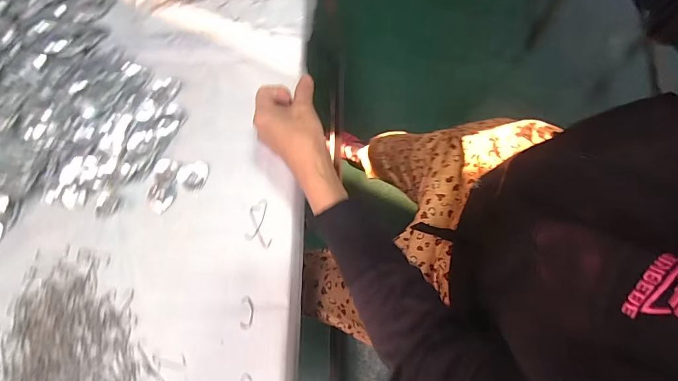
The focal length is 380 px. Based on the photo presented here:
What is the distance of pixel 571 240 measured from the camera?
19.2cm

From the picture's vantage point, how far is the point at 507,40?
1.415 meters

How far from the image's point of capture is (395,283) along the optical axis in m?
0.323

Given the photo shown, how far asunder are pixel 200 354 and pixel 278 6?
477mm

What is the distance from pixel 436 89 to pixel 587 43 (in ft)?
1.910

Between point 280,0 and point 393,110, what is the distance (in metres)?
1.099

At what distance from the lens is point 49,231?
494 millimetres

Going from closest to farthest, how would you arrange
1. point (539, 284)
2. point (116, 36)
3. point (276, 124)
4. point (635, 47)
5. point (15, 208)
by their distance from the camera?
point (539, 284) < point (276, 124) < point (15, 208) < point (116, 36) < point (635, 47)

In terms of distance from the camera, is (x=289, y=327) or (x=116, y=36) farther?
(x=116, y=36)

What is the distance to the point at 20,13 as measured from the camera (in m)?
0.555

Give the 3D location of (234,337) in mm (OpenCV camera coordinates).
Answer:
(-118, 166, 434)

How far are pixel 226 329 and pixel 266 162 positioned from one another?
0.667 ft

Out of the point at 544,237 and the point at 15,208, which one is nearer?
the point at 544,237

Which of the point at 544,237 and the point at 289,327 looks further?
the point at 289,327

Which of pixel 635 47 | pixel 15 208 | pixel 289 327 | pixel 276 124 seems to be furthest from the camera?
pixel 635 47

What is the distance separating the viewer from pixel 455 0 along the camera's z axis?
144.1 cm

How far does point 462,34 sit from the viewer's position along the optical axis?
143.9cm

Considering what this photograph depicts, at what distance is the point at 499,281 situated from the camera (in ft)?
0.781

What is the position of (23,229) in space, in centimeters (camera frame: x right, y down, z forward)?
(-40.2, 5.0, 49.6)

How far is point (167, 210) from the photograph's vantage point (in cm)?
48.7

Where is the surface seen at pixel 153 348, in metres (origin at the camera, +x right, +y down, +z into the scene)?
(-0.213, 0.181, 0.443)

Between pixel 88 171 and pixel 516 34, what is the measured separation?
1461 millimetres

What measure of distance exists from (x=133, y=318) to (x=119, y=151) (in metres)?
0.211
